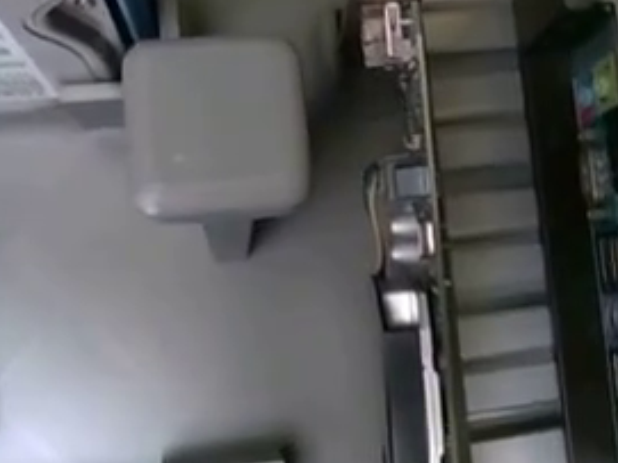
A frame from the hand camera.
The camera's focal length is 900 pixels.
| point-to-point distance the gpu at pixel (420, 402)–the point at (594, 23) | 5.0 inches |
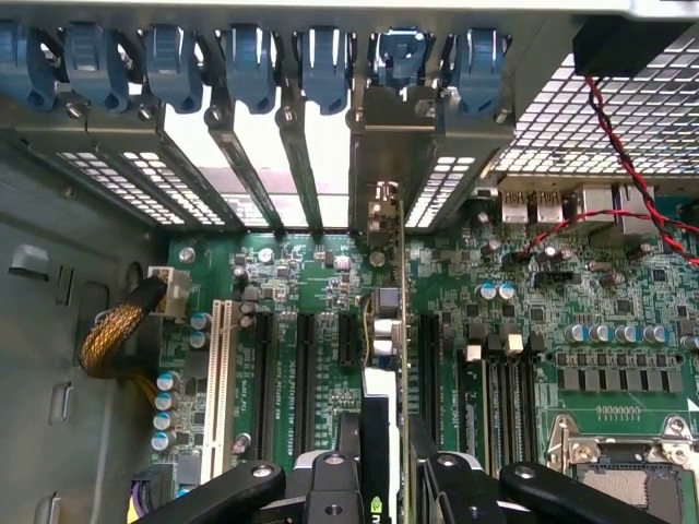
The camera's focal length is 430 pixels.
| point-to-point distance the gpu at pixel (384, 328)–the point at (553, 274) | 4.4 inches |
